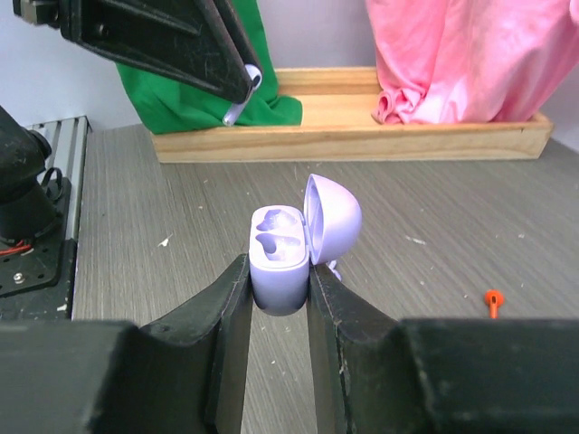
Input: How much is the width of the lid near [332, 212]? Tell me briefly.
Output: From the image, the width of the lid near [332, 212] is estimated at 2.0 cm.
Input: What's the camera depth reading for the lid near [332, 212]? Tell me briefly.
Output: Looking through the camera, the lid near [332, 212] is about 11.3 cm away.
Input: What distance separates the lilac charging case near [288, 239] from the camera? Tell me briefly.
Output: The estimated depth of the lilac charging case near [288, 239] from the camera is 12.6 cm.
